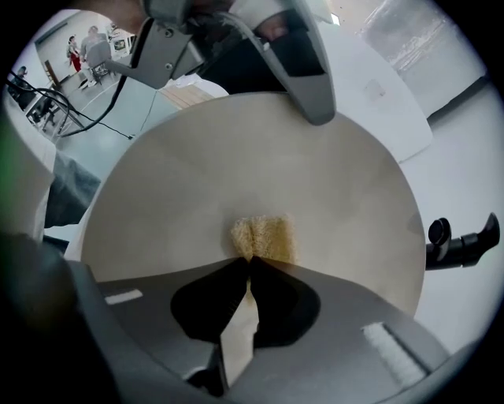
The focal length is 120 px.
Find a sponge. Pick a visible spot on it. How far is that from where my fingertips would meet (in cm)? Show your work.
Where the fingertips would meet: at (242, 253), depth ≈ 10.7 cm
Sponge: at (264, 237), depth ≈ 10.3 cm
Ahead = object depth − fingertip depth = 10.3 − 10.7 = -0.4 cm
Right of the fingertips ≈ 2.0 cm
Down from the fingertips ≈ -1.7 cm
Distance = √(ahead² + right² + down²) = √((-0.4)² + 2.0² + (-1.7)²) = 2.7 cm
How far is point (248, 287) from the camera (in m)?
0.09
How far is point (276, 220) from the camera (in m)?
0.10
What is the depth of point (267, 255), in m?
0.10
